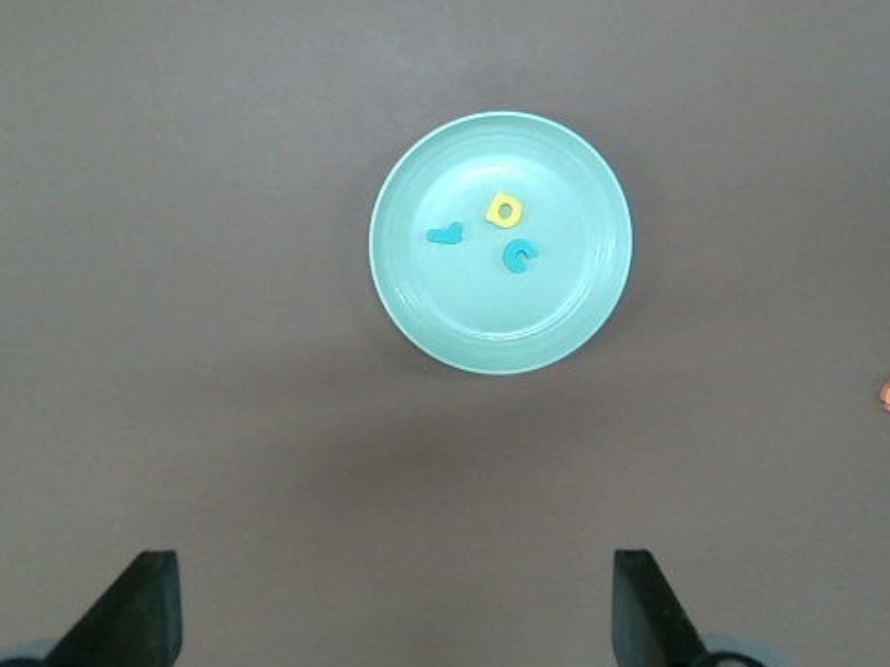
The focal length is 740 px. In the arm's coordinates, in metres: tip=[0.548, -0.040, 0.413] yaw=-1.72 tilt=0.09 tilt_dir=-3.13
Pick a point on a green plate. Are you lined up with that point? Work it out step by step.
Green plate: at (572, 302)
Spot straight below the gripper: (424, 277)
Error right in the picture ≈ 0.115 m
Error up in the picture ≈ -0.022 m
Picture right, in the arm's axes = (cos(yaw), sin(yaw)) = (cos(-1.72), sin(-1.72)) = (-0.149, -0.989)
Picture up, in the arm's axes = (-sin(yaw), cos(yaw)) = (0.989, -0.149)
Move = error right × picture right + error up × picture up = 0.115 × (-0.149, -0.989) + (-0.022) × (0.989, -0.149) = (-0.039, -0.110) m
New position = tip + move = (0.548, -0.040) + (-0.039, -0.110) = (0.509, -0.150) m
Length of the move = √((-0.039)² + (-0.110)²) = 0.117 m
Lined up (within 0.02 m)? 0.117 ≥ 0.02, so no
